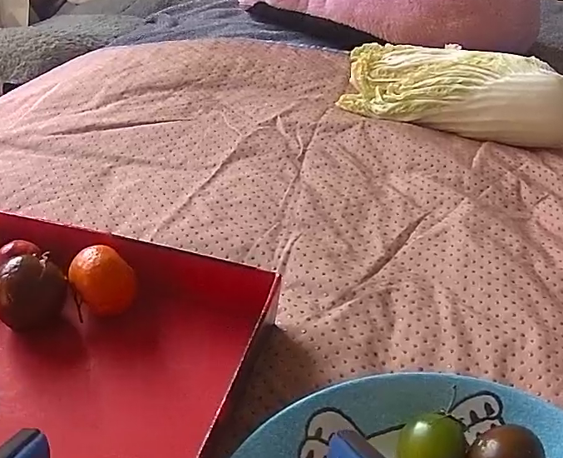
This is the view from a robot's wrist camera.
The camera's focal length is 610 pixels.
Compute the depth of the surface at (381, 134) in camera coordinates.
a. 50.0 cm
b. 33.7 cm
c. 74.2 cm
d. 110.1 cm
a
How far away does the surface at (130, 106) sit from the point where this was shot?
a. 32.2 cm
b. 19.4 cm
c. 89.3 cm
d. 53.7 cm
d
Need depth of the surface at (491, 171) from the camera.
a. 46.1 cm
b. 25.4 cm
a
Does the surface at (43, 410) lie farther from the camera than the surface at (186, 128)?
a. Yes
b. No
b
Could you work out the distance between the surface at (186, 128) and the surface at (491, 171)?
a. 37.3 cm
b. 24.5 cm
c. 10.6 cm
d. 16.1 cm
b
